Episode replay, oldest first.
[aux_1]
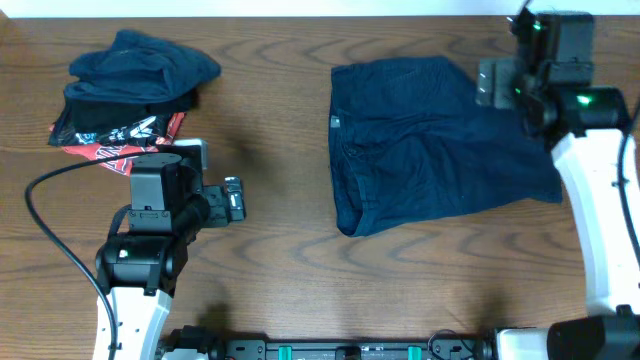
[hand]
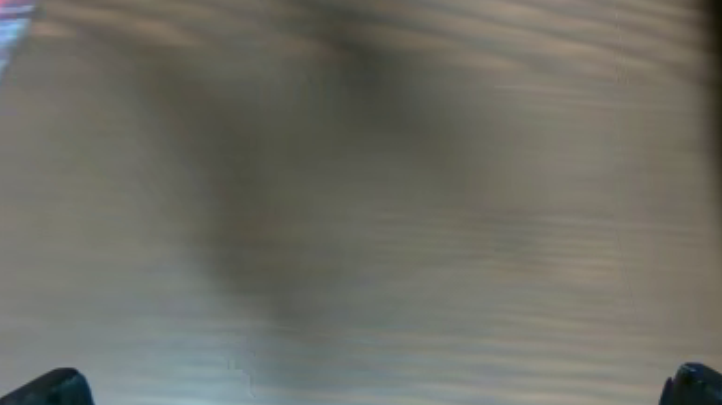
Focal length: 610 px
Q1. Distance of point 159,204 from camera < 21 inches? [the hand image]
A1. yes

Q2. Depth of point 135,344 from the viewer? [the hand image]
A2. approx. 10.5 inches

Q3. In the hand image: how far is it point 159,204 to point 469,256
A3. approx. 5.8 inches

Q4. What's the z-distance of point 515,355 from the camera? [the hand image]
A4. approx. 11.1 inches

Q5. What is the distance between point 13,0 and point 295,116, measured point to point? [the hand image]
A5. approx. 5.4 inches

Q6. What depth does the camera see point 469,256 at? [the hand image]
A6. approx. 11.4 inches

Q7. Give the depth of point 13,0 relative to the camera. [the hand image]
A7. approx. 10.9 inches

